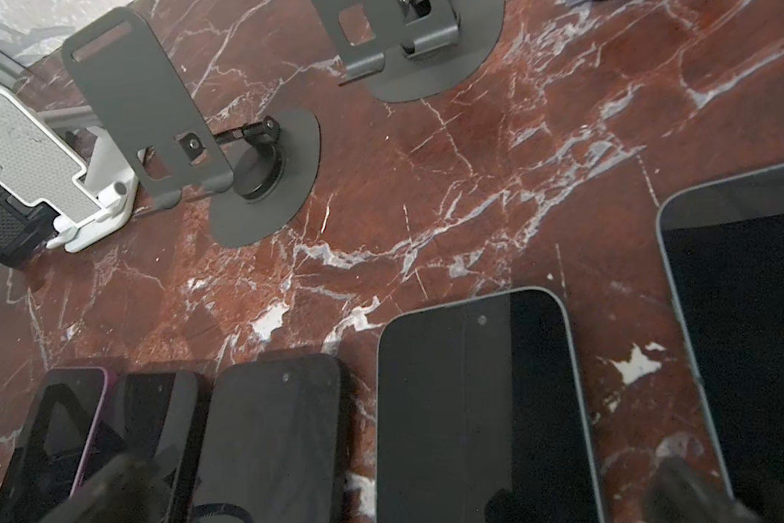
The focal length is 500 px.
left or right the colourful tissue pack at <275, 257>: Colourful tissue pack not visible.
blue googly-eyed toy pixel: Blue googly-eyed toy not found.
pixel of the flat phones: <492, 462>
